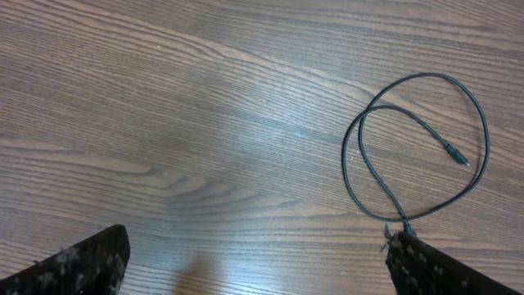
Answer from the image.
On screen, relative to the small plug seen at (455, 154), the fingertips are lower.
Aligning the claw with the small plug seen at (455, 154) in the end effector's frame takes 26 cm right and 9 cm down.
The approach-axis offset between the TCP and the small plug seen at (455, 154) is 24 cm.
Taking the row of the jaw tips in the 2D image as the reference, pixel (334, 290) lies below it.
